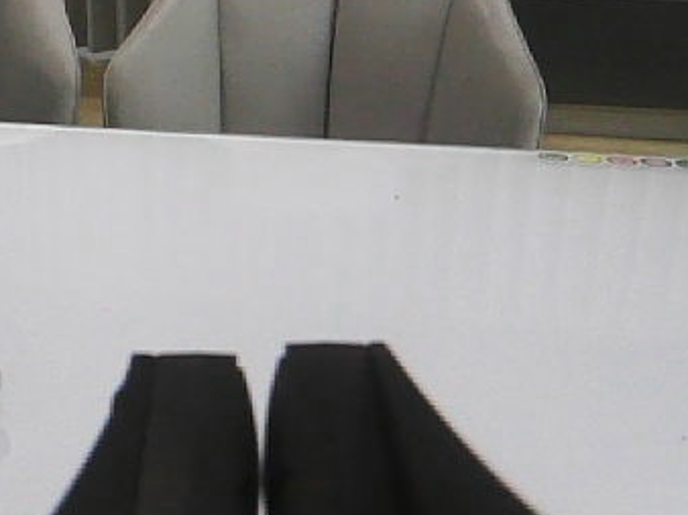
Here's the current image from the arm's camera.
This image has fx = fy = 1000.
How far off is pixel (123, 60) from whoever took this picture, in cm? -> Approximately 107.1 cm
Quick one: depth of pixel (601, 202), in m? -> Approximately 0.779 m
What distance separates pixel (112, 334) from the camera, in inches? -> Approximately 21.9 in
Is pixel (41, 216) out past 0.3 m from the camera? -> Yes
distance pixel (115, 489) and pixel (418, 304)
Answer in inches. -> Approximately 20.5 in
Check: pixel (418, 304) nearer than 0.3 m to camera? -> No
